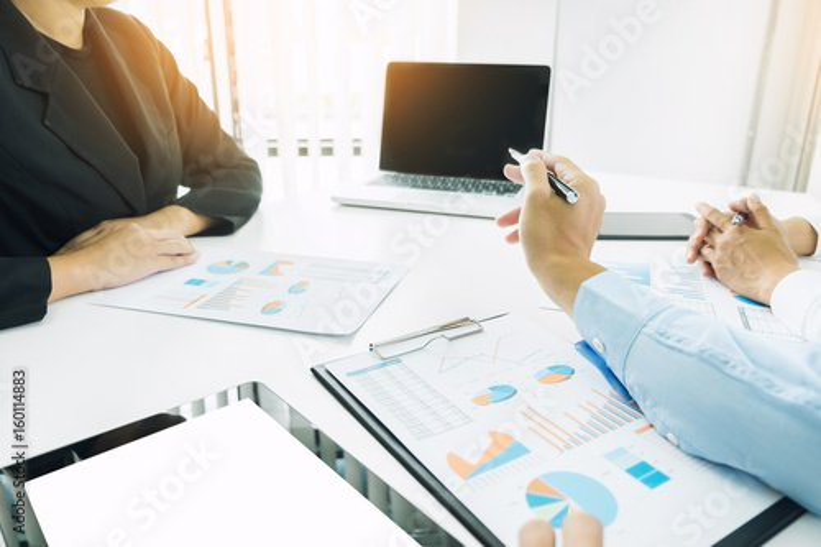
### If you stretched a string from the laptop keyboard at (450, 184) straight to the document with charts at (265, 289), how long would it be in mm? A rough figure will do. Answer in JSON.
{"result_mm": 538}

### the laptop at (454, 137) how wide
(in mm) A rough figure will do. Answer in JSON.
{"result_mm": 304}

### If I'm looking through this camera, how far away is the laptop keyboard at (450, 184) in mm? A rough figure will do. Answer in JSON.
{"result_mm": 1362}

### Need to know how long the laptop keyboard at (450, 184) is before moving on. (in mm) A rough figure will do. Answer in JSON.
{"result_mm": 235}

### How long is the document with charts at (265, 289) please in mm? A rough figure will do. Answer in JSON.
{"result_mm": 330}

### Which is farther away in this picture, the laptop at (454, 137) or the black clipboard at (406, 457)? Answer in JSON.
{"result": "laptop"}

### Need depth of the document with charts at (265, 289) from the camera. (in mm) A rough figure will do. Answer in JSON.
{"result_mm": 903}

